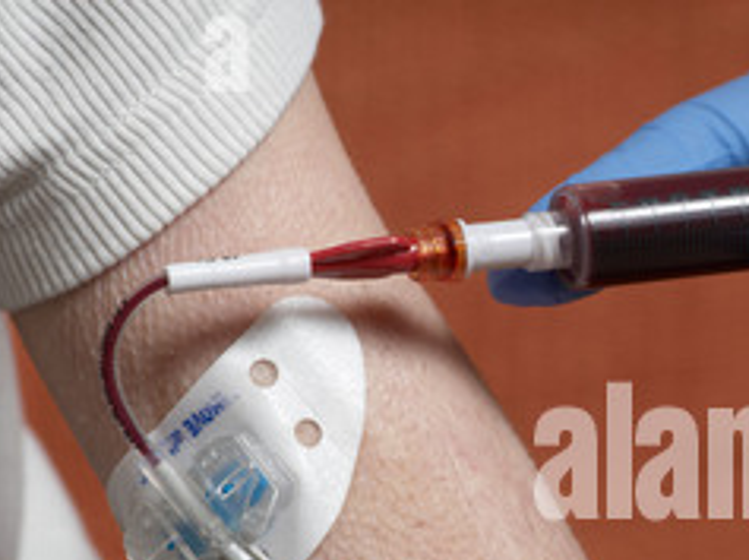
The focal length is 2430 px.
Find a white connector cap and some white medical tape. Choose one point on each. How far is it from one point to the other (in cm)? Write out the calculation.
White connector cap: pixel (241, 270), depth ≈ 41.0 cm
White medical tape: pixel (286, 422), depth ≈ 41.8 cm
Difference across the image ≈ 2.6 cm
Depth difference = 41.8 − 41.0 = 0.8 cm
Straight-line distance = √(difference across the image² + depth difference²) = √(2.6² + 0.8²) = 2.7 cm
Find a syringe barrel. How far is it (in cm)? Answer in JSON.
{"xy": [728, 219], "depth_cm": 44.2}
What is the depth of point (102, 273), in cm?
43.3
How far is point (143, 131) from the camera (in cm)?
42.5
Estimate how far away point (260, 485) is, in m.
0.417
